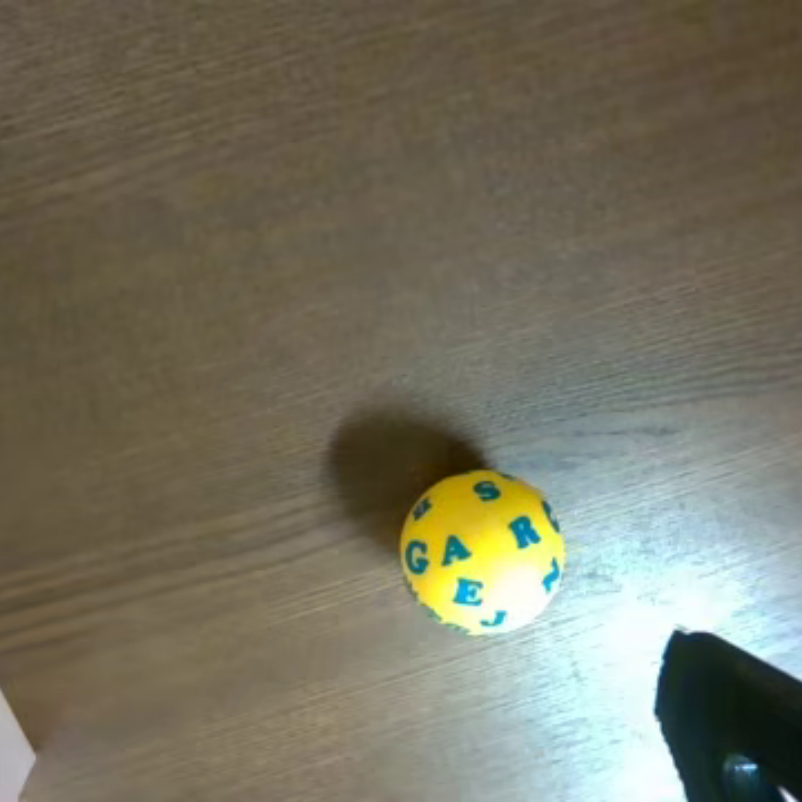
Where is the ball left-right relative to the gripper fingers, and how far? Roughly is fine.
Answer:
5 cm right
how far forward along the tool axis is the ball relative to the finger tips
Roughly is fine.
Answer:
~15 cm
